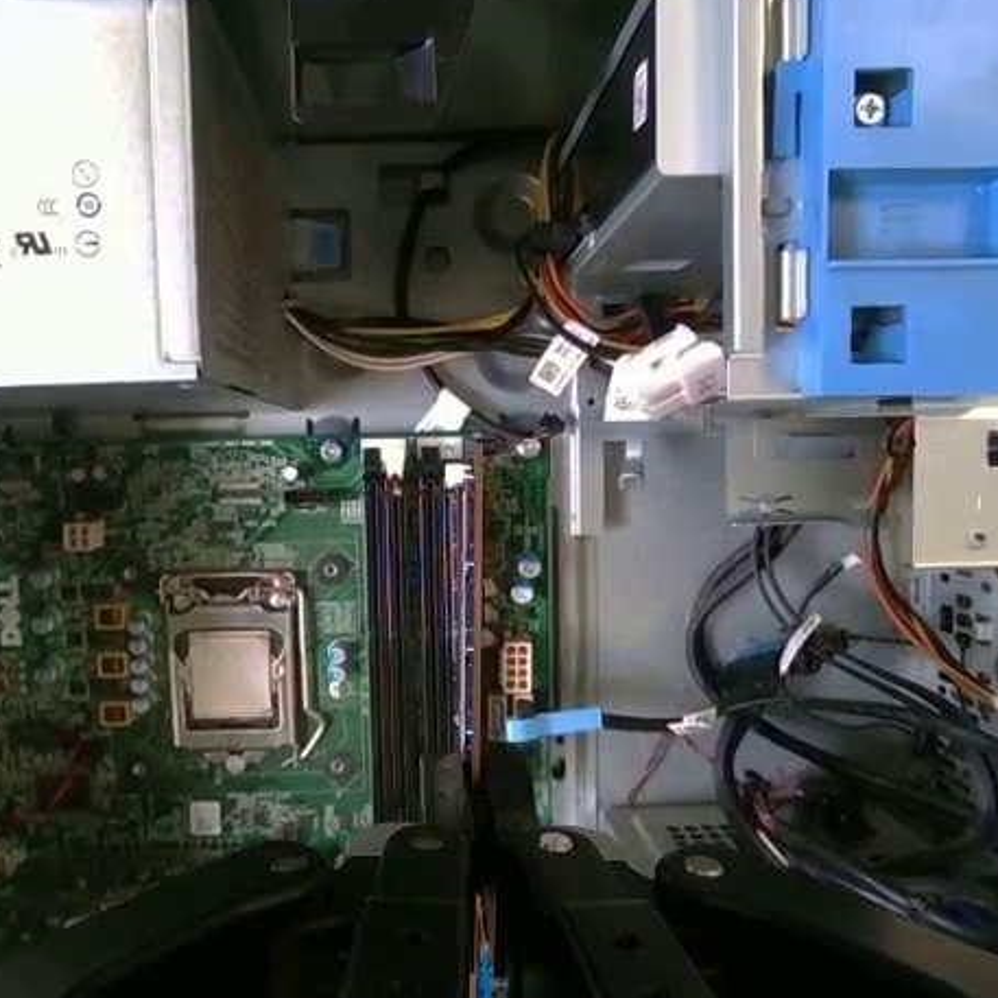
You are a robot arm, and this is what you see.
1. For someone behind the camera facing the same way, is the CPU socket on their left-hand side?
Yes
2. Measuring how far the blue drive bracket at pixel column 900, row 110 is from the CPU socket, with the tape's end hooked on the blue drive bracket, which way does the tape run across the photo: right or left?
Left
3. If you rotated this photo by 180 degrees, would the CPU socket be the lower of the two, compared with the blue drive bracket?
No
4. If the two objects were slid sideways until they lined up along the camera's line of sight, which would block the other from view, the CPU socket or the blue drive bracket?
The blue drive bracket
